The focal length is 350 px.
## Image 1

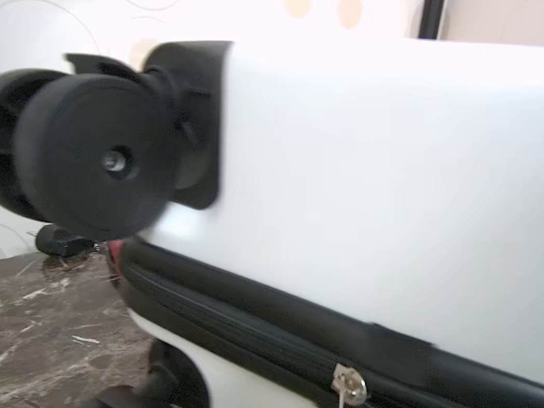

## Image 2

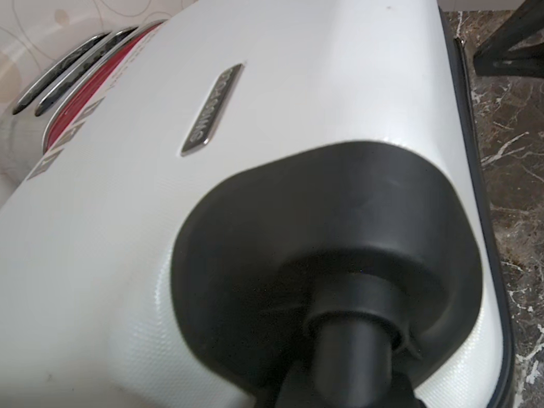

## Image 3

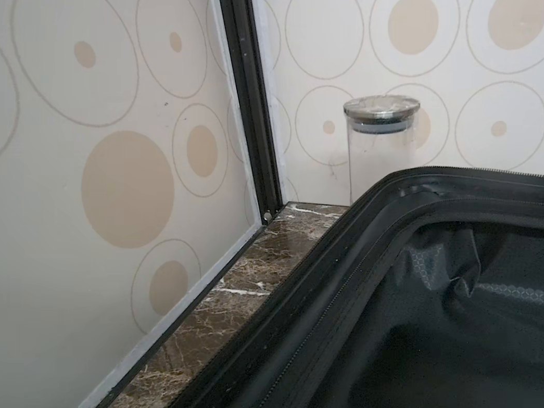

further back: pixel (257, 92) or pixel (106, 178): Pixel (257, 92).
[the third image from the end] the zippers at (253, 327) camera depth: 0.137 metres.
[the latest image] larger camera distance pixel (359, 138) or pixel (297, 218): Pixel (297, 218).
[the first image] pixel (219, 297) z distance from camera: 0.152 metres.
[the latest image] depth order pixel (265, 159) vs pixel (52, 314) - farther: Pixel (265, 159).
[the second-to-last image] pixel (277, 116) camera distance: 0.123 metres.
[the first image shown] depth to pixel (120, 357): 0.318 metres.
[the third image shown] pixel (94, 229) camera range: 0.337 metres.
